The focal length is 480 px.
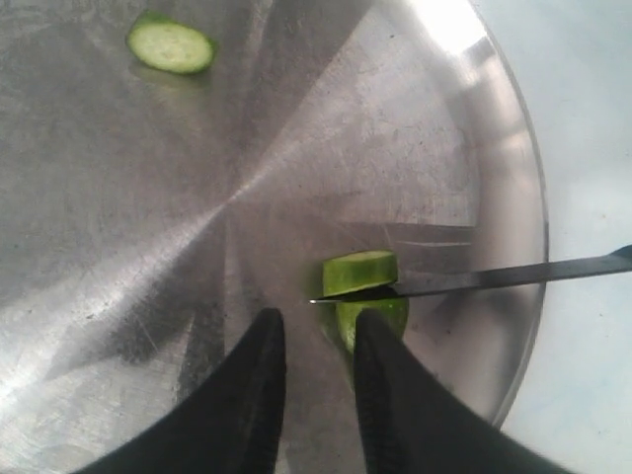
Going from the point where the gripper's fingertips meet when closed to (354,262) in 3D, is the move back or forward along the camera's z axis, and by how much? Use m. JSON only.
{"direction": "forward", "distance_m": 0.038}

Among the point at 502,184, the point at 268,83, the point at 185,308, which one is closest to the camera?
the point at 185,308

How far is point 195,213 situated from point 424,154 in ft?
0.312

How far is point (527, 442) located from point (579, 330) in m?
0.166

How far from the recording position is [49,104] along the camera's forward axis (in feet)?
0.517

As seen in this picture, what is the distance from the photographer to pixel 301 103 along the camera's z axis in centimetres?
18.6

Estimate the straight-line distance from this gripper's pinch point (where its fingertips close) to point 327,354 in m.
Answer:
0.056

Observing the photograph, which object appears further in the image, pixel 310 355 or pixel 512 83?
pixel 512 83

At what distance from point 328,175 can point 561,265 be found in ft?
0.358

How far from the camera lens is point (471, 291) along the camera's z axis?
0.195 m

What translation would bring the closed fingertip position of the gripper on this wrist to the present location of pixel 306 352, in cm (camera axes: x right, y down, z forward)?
(-0.5, 1.6, 5.1)

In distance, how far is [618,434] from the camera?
0.205 m

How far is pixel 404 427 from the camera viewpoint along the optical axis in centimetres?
8.5

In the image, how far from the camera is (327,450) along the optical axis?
0.168 meters

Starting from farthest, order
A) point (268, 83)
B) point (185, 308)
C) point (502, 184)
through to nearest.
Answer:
point (502, 184), point (268, 83), point (185, 308)

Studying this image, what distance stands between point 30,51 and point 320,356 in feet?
0.458

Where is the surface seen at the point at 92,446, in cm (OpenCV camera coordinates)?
(-6.6, 6.9, 14.6)

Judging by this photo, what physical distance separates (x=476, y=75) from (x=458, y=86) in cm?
1.0

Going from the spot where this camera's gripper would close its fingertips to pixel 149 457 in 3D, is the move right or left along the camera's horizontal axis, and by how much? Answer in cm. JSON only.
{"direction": "left", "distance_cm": 2.3}

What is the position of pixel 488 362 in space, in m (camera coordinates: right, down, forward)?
(0.068, 0.058, 0.192)

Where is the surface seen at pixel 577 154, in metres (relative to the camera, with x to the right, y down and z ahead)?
(0.120, -0.028, 0.224)

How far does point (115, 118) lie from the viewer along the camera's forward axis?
0.163 m

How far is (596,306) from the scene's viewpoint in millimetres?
213

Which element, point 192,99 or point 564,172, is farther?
point 564,172

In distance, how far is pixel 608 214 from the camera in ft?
0.732

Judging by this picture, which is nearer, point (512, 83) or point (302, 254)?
point (302, 254)

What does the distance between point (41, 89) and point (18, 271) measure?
0.058 meters
